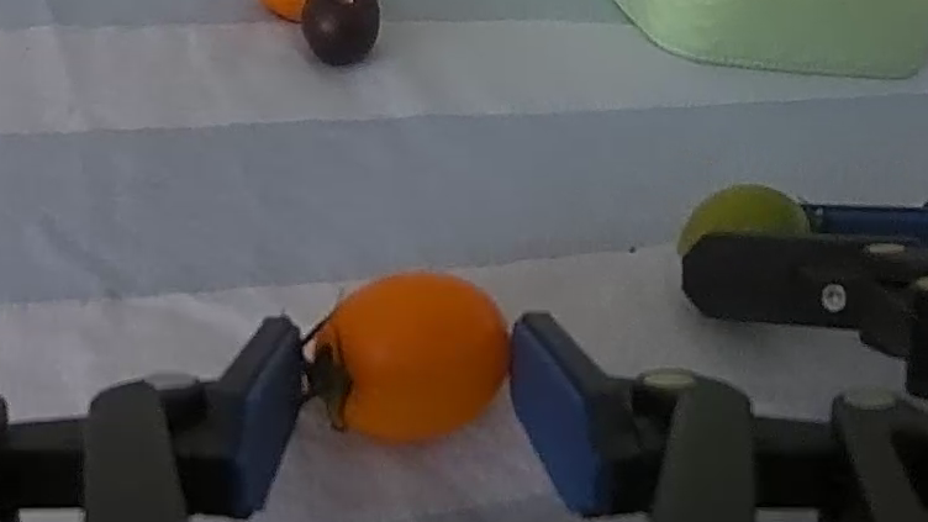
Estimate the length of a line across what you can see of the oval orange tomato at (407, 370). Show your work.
Physical size ≈ 3.0 cm
Opposite edges: (407, 273), (407, 446)
Size in the image = 446 − 273 = 173 px
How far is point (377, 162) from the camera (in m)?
0.236
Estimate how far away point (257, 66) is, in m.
0.269
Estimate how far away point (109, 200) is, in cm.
20.5
